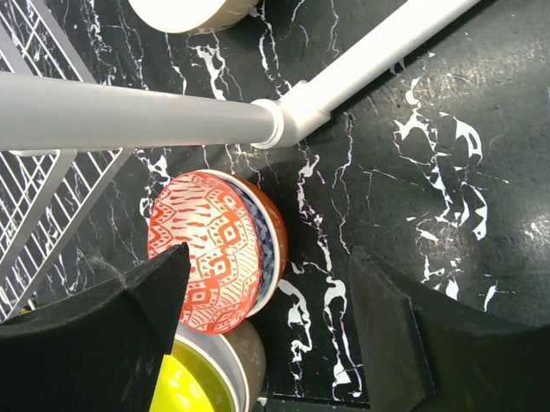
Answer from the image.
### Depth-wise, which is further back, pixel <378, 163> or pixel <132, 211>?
pixel <132, 211>

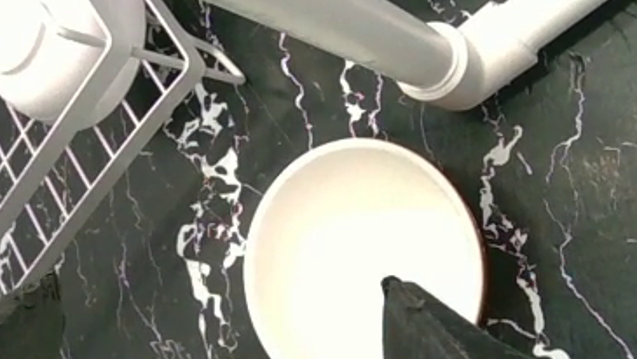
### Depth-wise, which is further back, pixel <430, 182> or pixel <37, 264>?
pixel <37, 264>

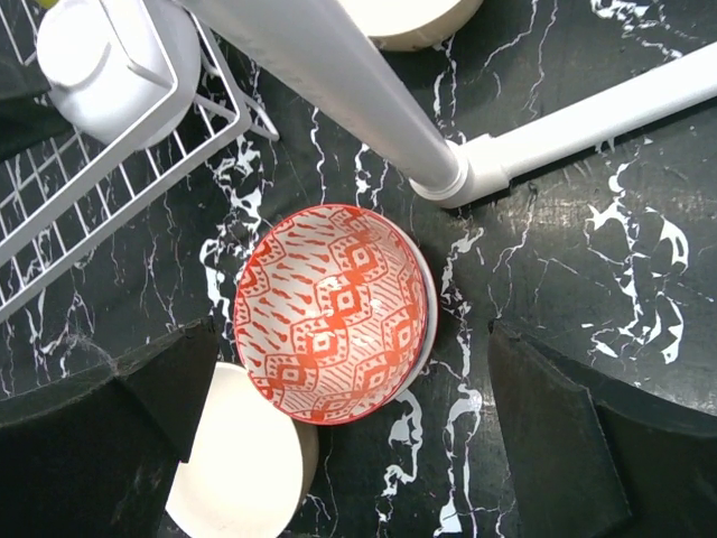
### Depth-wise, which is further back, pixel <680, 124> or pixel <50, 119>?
pixel <50, 119>

